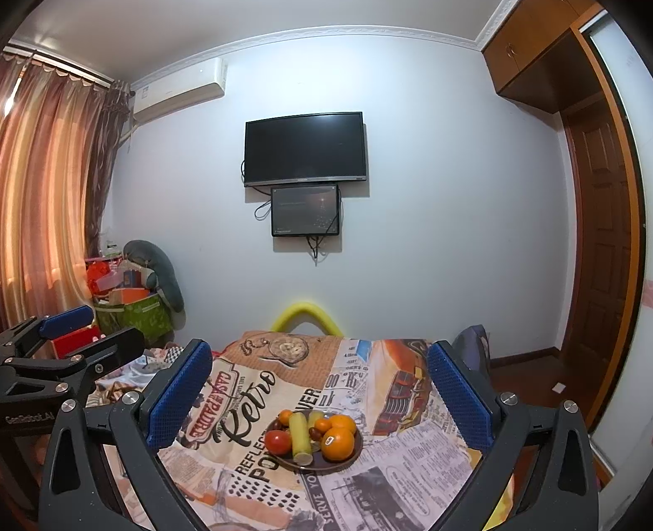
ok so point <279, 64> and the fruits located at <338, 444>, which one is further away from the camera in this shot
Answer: Point <279, 64>.
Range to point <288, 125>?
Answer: 4.5 feet.
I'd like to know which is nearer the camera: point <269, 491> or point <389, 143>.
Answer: Point <269, 491>.
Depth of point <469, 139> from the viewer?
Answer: 4.5 feet.
